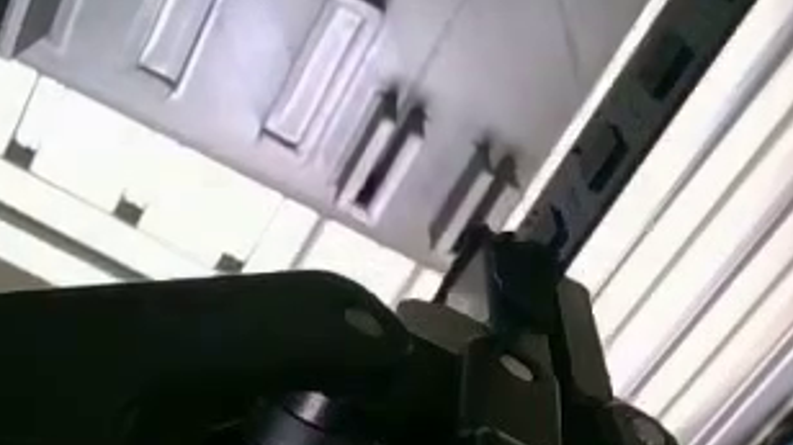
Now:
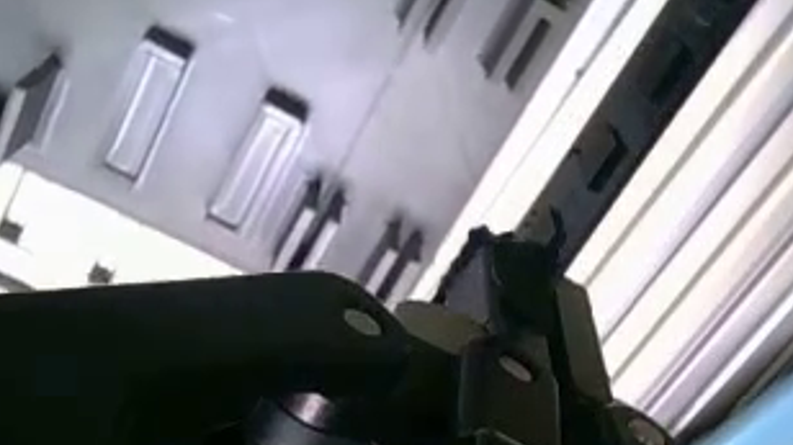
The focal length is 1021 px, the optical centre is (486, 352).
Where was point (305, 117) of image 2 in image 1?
[383, 7]
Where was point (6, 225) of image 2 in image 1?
[16, 147]
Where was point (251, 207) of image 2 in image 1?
[313, 122]
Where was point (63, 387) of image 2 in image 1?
on the gripper
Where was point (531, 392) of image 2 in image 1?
on the gripper
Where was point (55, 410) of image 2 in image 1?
on the gripper
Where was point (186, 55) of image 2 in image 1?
out of view
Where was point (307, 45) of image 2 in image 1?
out of view
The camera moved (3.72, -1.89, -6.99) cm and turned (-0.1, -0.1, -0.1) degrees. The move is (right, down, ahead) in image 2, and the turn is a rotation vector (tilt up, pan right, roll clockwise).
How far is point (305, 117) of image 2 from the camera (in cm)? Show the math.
Match in image 1: (383, 7)
Lens distortion: small
Corrected for the turn = (383, 7) rotated by (0.1, 0.1, 0.1) degrees = (385, 5)
Shift in y = 5 - 117 = -112 px
Pixels from centre = 5 - 352 = -347 px
Depth = (focal length · move down - pixels from centre · move ahead) / shift = (1021 · (-1.89) - (-347) · (-6.99)) / (-112) = (-1929.69 - 2425.53) / (-112) = -4355.22 / (-112) = 38.9 cm
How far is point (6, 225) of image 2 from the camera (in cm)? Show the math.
Match in image 1: (16, 147)
Lens distortion: small
Corrected for the turn = (16, 147) rotated by (0.1, 0.1, 0.1) degrees = (18, 144)
Shift in y = 144 - 225 = -81 px
Pixels from centre = 144 - 352 = -208 px
Depth = (focal length · move down - pixels from centre · move ahead) / shift = (1021 · (-1.89) - (-208) · (-6.99)) / (-81) = (-1929.69 - 1453.92) / (-81) = -3383.61 / (-81) = 41.8 cm
